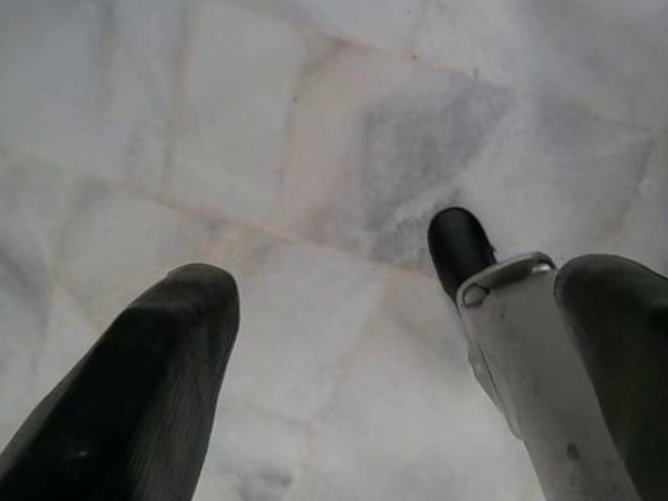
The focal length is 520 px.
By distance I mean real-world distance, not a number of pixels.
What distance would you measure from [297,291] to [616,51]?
1.546ft

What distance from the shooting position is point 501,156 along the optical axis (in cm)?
60.2

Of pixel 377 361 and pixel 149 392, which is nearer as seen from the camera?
pixel 149 392

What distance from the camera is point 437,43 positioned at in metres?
0.601

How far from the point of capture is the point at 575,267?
99 mm

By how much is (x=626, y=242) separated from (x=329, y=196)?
0.359 meters

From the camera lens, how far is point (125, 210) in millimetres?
668

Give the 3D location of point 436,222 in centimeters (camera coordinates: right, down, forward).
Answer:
(12.2, -3.3, 60.8)

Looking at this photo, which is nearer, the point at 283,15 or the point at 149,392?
the point at 149,392

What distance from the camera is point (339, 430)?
65.5 cm

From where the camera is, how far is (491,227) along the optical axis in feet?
2.001

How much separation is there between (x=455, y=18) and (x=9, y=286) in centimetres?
65.6

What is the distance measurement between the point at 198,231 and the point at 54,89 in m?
0.252

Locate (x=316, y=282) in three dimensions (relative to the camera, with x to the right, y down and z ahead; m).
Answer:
(-0.020, 0.039, 0.641)

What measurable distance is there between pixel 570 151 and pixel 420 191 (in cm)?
18.3

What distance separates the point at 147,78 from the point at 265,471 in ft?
1.691

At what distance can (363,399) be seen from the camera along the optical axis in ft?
2.125

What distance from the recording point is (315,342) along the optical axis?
64.8 centimetres

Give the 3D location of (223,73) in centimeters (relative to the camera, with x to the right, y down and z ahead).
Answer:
(-13.2, -21.5, 63.7)

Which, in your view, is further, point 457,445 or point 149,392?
point 457,445

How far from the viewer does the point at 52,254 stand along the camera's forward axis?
688 millimetres
